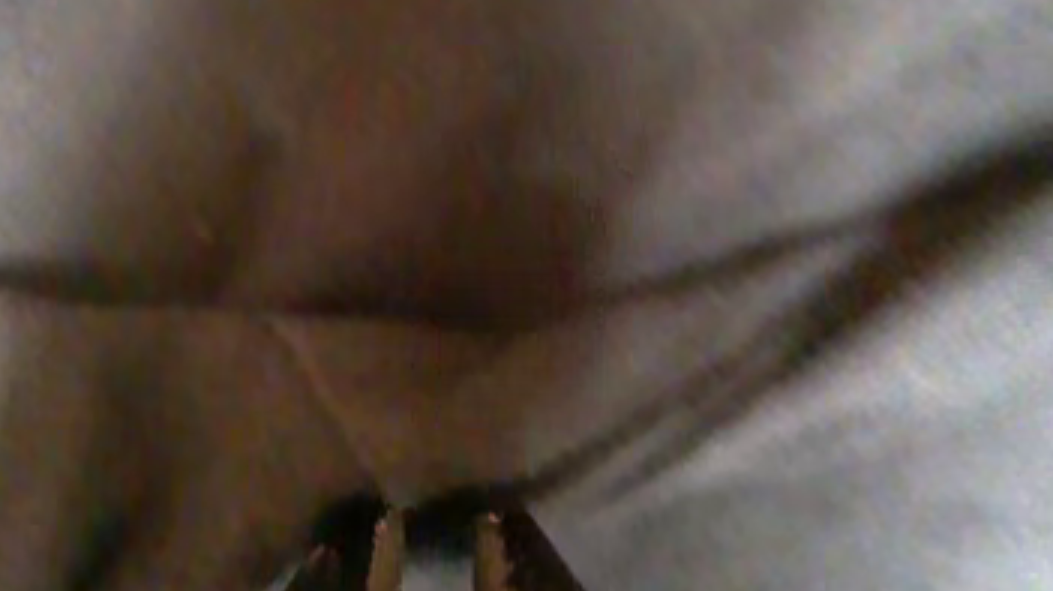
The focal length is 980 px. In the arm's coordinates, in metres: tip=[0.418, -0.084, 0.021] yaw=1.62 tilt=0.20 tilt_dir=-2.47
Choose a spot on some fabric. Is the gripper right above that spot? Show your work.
Fabric: pixel (244, 94)
Spot straight below the gripper: (460, 419)
Error right in the picture ≈ -0.026 m
Error up in the picture ≈ 0.039 m
Picture right, in the arm's axes = (cos(yaw), sin(yaw)) = (cos(1.62), sin(1.62)) = (-0.049, 0.999)
Picture up, in the arm's axes = (-sin(yaw), cos(yaw)) = (-0.999, -0.049)
Move = error right · picture right + error up · picture up = -0.026 · (-0.049, 0.999) + 0.039 · (-0.999, -0.049) = (-0.038, -0.028) m
Goal = tip + move = (0.418, -0.084) + (-0.038, -0.028) = (0.380, -0.112) m
Length of the move = √((-0.038)² + (-0.028)²) = 0.047 m
Lined up (within 0.02 m)? 0.047 ≥ 0.02, so no
